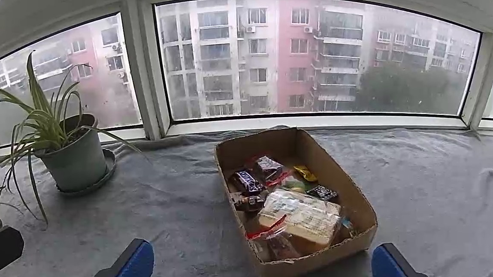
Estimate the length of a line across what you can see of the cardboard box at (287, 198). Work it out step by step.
True size ≈ 18.1 cm
Opposite edges: (236, 218), (348, 176)
Apparent size = √((348 − 236)² + (218 − 176)²) = 120 px
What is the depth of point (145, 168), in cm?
50.4
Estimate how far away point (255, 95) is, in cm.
58.5
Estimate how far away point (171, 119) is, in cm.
60.1
